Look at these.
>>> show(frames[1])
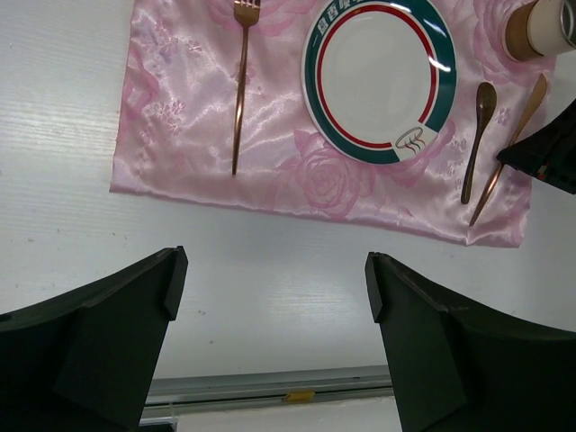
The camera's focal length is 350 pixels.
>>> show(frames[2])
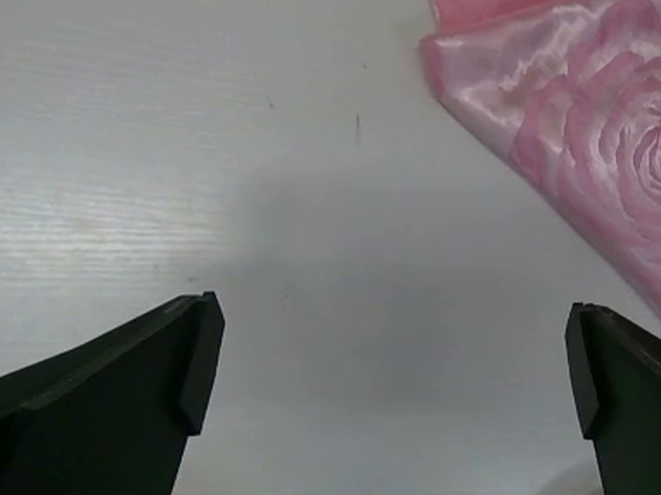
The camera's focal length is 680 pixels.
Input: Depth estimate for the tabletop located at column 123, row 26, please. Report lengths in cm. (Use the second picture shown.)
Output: 34.2
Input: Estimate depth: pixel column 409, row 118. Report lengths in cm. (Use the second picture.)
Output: 35.1
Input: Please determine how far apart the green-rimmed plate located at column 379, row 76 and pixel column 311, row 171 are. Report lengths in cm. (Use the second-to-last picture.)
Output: 13.9
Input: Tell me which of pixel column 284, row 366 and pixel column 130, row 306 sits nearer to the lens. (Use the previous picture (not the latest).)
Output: pixel column 130, row 306
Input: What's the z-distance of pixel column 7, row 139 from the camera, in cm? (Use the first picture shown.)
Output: 32.9
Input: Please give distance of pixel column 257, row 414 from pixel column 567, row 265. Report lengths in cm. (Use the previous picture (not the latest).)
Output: 54.6
